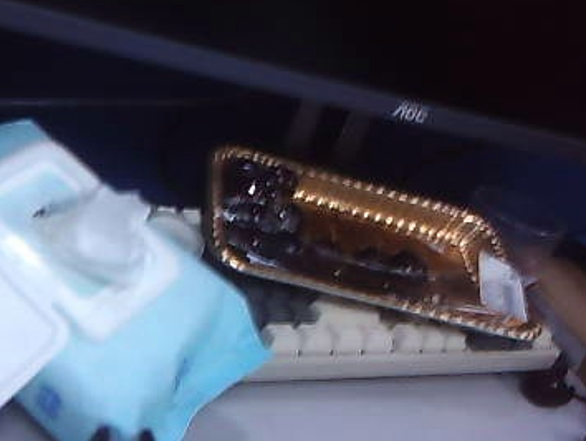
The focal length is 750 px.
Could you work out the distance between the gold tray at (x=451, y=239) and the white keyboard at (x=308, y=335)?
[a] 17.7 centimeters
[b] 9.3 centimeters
[a] 17.7 centimeters

